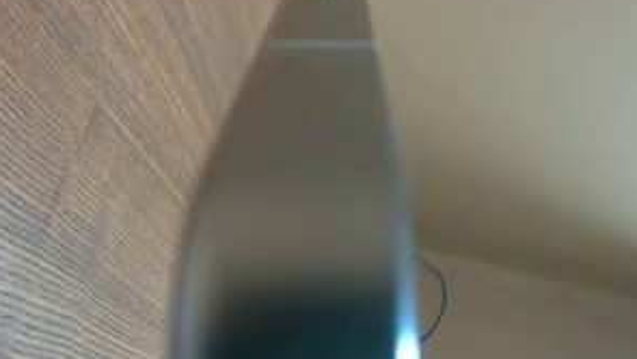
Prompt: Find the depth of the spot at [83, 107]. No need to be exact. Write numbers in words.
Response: two hundred seventeen millimetres

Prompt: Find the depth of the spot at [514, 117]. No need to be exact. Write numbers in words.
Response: seven hundred twenty-seven millimetres

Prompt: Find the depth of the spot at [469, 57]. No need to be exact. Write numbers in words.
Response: six hundred forty-nine millimetres

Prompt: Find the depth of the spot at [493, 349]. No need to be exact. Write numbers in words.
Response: one thousand eighty-nine millimetres

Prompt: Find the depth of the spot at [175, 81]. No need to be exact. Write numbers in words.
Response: two hundred eighty-eight millimetres

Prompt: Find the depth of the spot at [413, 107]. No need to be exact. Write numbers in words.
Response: seven hundred fifty-nine millimetres

